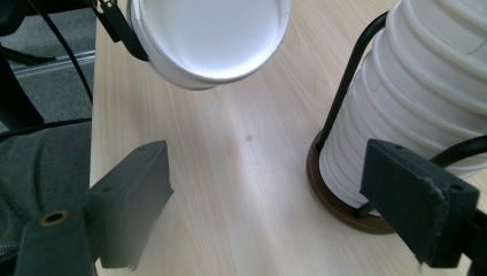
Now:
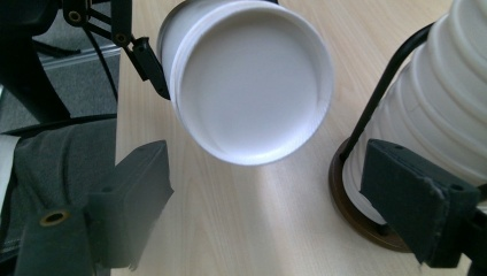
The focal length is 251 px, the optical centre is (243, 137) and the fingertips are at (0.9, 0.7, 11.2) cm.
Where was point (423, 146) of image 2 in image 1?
[388, 123]
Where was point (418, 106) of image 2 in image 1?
[381, 84]
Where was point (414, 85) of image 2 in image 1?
[376, 66]
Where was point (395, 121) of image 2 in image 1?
[362, 102]
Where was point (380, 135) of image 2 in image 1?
[350, 117]
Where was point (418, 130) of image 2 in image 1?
[382, 108]
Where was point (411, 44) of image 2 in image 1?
[371, 30]
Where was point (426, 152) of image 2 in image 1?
[392, 128]
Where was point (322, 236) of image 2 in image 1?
[301, 223]
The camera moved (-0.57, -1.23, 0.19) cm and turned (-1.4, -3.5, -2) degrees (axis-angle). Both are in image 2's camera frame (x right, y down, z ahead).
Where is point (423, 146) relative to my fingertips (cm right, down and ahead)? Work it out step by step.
Same point in image 1: (388, 123)
Lens distortion: small
Corrected for the turn = (388, 123) rotated by (1.4, 3.5, 2) degrees = (410, 122)
Disparity in y = 122 - 146 = -24 px
Pixels from centre = 122 - 137 = -15 px
Depth = (focal length · move down - pixels from centre · move ahead) / disparity = (251 · (-1.23) - (-15) · 0.19) / (-24) = (-308.73 - (-2.85)) / (-24) = -305.88 / (-24) = 12.7 cm
Right of the camera = (x - centre x) · depth / focal length = (423 - 243) · 12.7 / 251 = 9.1 cm
Down from the camera = (y - centre y) · depth / focal length = (146 - 137) · 12.7 / 251 = 0.5 cm
From the fingertips = (right, down, depth) - fingertips = (9.1, 0.5, 12.7) - (0.9, 0.7, 11.2) = (8.2, -0.2, 1.5) cm
Would the fingertips close on that exact spot? no
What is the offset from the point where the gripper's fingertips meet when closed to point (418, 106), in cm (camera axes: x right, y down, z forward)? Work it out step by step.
Same point in image 1: (381, 84)
Lens distortion: small
Corrected for the turn = (381, 84) rotated by (1.4, 3.5, 2) degrees = (404, 81)
Disparity in y = 81 - 106 = -25 px
Pixels from centre = 81 - 137 = -56 px
Depth = (focal length · move down - pixels from centre · move ahead) / disparity = (251 · (-1.23) - (-56) · 0.19) / (-25) = (-308.73 - (-10.64)) / (-25) = -298.09 / (-25) = 11.9 cm
Right of the camera = (x - centre x) · depth / focal length = (418 - 243) · 11.9 / 251 = 8.3 cm
Down from the camera = (y - centre y) · depth / focal length = (106 - 137) · 11.9 / 251 = -1.5 cm
From the fingertips = (right, down, depth) - fingertips = (8.3, -1.5, 11.9) - (0.9, 0.7, 11.2) = (7.4, -2.2, 0.7) cm
Would the fingertips close on that exact spot? no
